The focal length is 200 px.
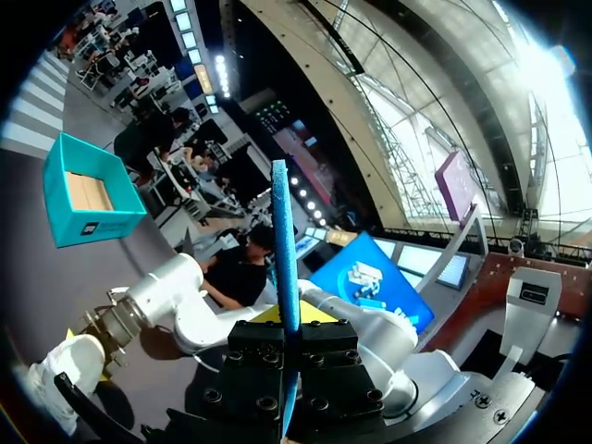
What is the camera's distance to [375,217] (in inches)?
241.34

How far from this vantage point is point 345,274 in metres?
1.476

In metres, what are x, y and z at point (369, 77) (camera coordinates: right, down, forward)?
(2.121, -4.209, 4.016)

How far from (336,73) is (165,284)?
6516 mm

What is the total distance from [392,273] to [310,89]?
19.371 feet

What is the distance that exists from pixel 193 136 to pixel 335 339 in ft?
20.020

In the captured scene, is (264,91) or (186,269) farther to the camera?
(264,91)

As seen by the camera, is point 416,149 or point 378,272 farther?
point 416,149

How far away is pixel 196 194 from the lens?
2206 millimetres

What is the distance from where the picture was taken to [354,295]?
141.8 cm

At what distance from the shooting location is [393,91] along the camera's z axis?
3.718 m

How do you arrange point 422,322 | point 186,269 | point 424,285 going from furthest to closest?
point 424,285 > point 422,322 > point 186,269

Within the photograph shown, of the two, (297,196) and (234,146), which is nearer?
(234,146)

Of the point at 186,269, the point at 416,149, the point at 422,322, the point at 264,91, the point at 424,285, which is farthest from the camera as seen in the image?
the point at 264,91

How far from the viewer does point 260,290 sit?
1.381 metres

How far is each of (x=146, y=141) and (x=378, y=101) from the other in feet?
18.335

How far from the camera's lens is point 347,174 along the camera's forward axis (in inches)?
230.01

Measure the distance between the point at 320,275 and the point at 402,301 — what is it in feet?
2.402

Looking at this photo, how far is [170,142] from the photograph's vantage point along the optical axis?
156.9 centimetres

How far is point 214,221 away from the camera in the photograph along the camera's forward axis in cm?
336.3

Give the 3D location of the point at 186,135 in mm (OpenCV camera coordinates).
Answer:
(-3125, -2642, 4609)

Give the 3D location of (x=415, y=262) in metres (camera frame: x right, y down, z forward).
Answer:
(2.146, 0.629, 2.940)

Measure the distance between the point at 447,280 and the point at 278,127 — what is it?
556.5 cm
